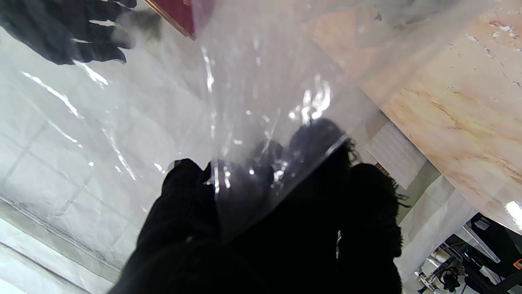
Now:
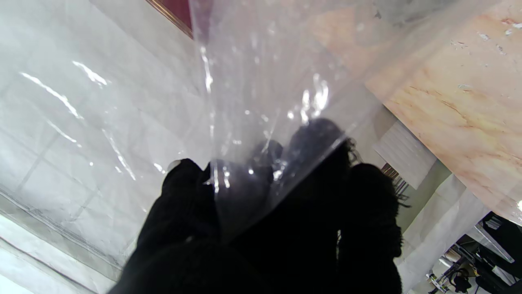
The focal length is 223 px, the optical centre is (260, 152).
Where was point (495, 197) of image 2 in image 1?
[483, 198]
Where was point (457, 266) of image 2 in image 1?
[446, 264]
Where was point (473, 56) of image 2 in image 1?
[461, 57]
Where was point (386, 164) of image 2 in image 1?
[377, 164]
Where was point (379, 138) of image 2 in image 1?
[370, 138]
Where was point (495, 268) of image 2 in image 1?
[482, 267]
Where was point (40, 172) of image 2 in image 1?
[26, 165]
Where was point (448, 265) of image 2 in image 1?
[436, 265]
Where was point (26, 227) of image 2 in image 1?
[11, 221]
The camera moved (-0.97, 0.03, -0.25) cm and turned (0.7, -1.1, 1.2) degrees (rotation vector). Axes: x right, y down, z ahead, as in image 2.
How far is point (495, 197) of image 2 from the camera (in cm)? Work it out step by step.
Match in image 1: (483, 198)
Lens distortion: too large to triangulate
Depth by eye ≈ 48.8 cm
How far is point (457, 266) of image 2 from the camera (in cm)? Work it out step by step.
Match in image 1: (446, 264)
Lens distortion: small
With the camera's turn undone = (446, 264) rotated by (-0.7, 1.1, -1.2) degrees = (457, 265)
Parallax in y = 265 - 266 = -1 px, too small to triangulate
Depth by eye ≈ 208.4 cm
